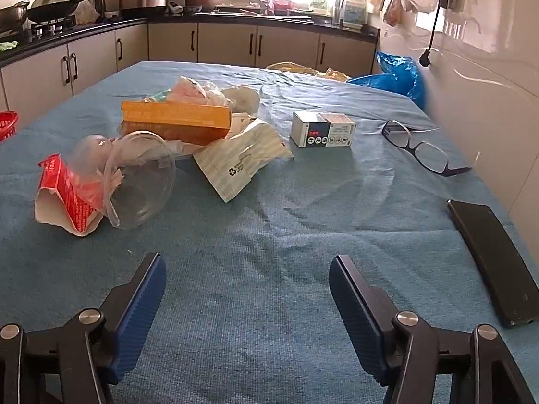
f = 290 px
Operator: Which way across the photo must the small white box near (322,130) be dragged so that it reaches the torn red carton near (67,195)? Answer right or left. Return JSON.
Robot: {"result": "left"}
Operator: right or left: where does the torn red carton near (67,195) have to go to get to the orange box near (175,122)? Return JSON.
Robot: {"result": "right"}
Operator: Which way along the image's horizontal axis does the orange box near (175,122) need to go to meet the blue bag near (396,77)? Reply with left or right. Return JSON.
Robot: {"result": "right"}
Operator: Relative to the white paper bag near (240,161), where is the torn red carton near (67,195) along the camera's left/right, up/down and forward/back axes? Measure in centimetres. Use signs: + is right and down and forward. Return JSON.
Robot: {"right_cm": -13.2, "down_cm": 2.8, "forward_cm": -6.9}
